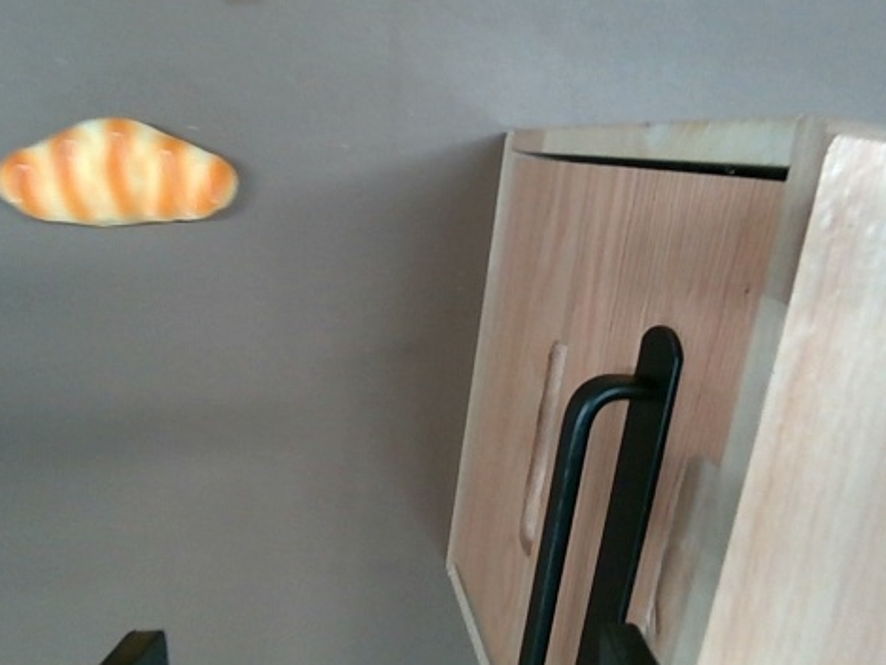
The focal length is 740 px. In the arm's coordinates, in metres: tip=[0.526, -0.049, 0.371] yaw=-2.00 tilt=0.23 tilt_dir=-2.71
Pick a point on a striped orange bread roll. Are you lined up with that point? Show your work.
Striped orange bread roll: pixel (114, 172)
Spot straight below the gripper: (321, 284)
Error right in the image ≈ -0.119 m
Error up in the image ≈ 0.079 m
Image right, in the arm's axes = (cos(yaw), sin(yaw)) = (cos(-2.00), sin(-2.00)) = (-0.416, -0.909)
Image up, in the arm's axes = (-sin(yaw), cos(yaw)) = (0.909, -0.416)
Move = error right × image right + error up × image up = -0.119 × (-0.416, -0.909) + 0.079 × (0.909, -0.416) = (0.121, 0.075) m
Target = tip + move = (0.526, -0.049) + (0.121, 0.075) = (0.647, 0.026) m
Distance to move = √(0.121² + 0.075²) = 0.142 m
Lined up (within 0.02 m)? 0.142 ≥ 0.02, so no
